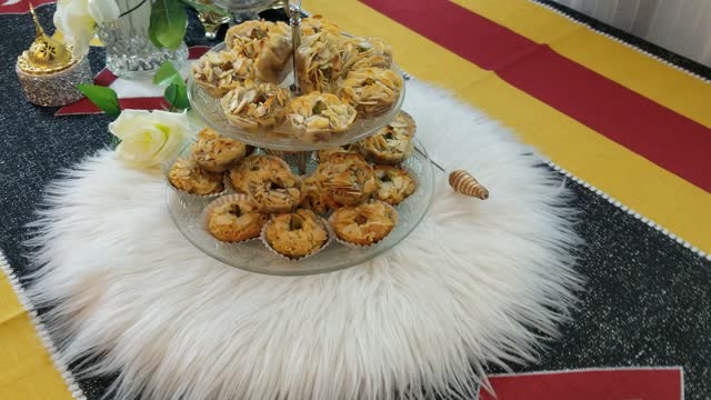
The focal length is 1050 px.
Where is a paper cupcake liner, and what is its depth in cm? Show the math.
Location: (304, 257)
Edge pixels: (262, 243), (334, 236)
Size in pixels = sqrt((334 - 262)^2 + (243 - 236)^2) = 72 px
Actual size: about 6.7 cm
Distance = focal length * actual size / size in pixels = 1050 * 6.7 / 72 = 97.7 cm
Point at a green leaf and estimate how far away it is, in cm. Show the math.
Location: (102, 98)
Edge pixels: (81, 83), (120, 111)
Size in pixels = sqrt((120 - 81)^2 + (111 - 83)^2) = 48 px
Actual size: about 5.2 cm
Distance = focal length * actual size / size in pixels = 1050 * 5.2 / 48 = 113.8 cm
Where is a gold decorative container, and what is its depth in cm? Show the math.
Location: (51, 71)
Edge pixels: (30, 6), (70, 102)
Size in pixels = sqrt((70 - 30)^2 + (102 - 6)^2) = 104 px
Actual size: about 12.0 cm
Distance = focal length * actual size / size in pixels = 1050 * 12.0 / 104 = 121.2 cm
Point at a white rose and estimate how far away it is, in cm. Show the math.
Location: (149, 136)
Edge pixels: (113, 135), (187, 131)
Size in pixels = sqrt((187 - 113)^2 + (135 - 131)^2) = 74 px
Actual size: about 7.3 cm
Distance = focal length * actual size / size in pixels = 1050 * 7.3 / 74 = 103.6 cm
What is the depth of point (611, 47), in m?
1.336
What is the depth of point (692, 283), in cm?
102.5
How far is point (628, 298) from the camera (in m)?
1.012
